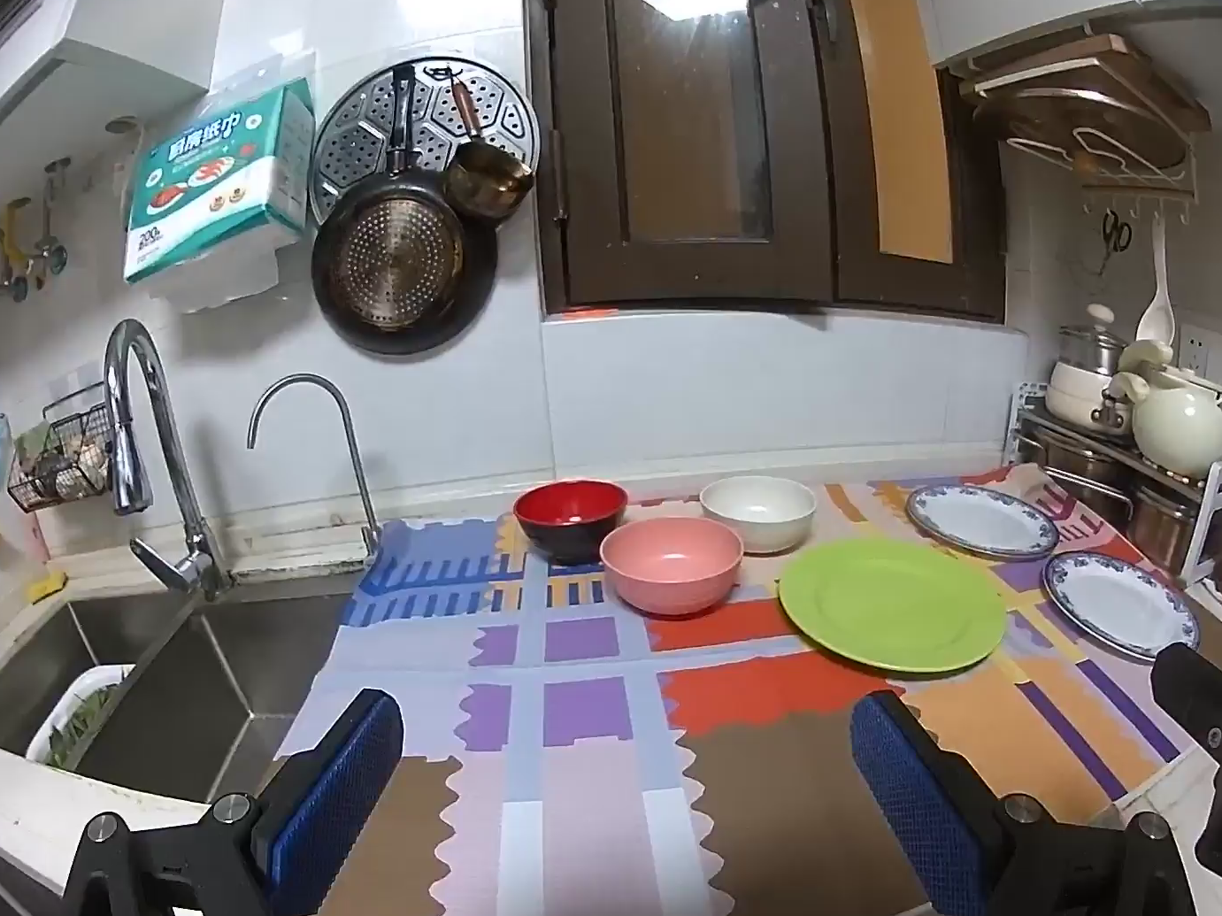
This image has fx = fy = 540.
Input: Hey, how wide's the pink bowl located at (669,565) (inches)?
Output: 4.8 inches
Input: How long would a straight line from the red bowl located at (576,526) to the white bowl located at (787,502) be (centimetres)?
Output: 25.0 centimetres
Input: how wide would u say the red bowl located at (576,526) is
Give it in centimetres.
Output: 9.6 centimetres
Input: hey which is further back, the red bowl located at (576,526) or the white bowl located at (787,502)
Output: The white bowl
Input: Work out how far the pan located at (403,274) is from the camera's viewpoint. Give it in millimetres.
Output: 504 millimetres
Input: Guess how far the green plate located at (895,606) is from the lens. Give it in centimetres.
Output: 45.0 centimetres
